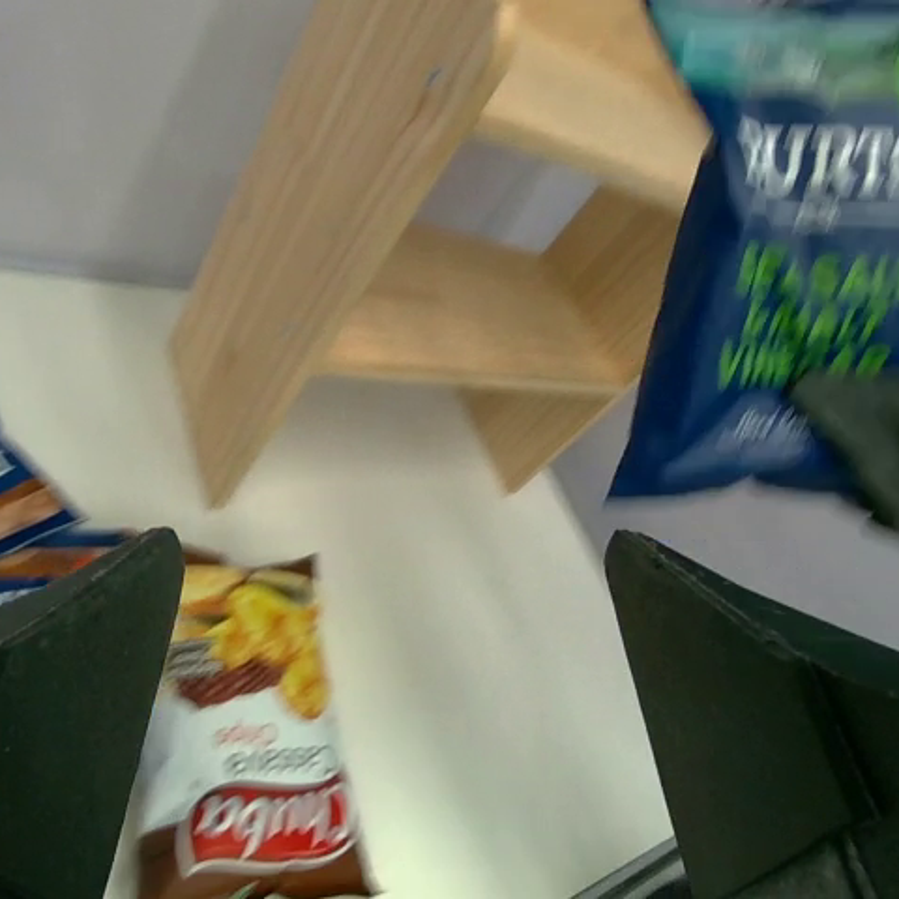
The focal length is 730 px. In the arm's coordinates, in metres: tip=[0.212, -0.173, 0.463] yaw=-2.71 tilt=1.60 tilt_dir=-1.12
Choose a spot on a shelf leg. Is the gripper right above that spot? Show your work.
Shelf leg: pixel (388, 83)
Going straight down, the gripper lands: below the picture
Gap right in the picture: about 0.013 m
Gap up in the picture: about 0.387 m
Picture right, in the arm's axes = (cos(yaw), sin(yaw)) = (cos(-2.71), sin(-2.71)) = (-0.908, -0.418)
Picture up, in the arm's axes = (-sin(yaw), cos(yaw)) = (0.418, -0.908)
Move = gap right * picture right + gap up * picture up = 0.013 * (-0.908, -0.418) + 0.387 * (0.418, -0.908) = (0.150, -0.357) m
Goal = tip + move = (0.212, -0.173) + (0.150, -0.357) = (0.362, -0.530) m
Length of the move = sqrt(0.150^2 + (-0.357)^2) = 0.387 m
Lined up (within 0.02 m)? 0.387 >= 0.02, so no
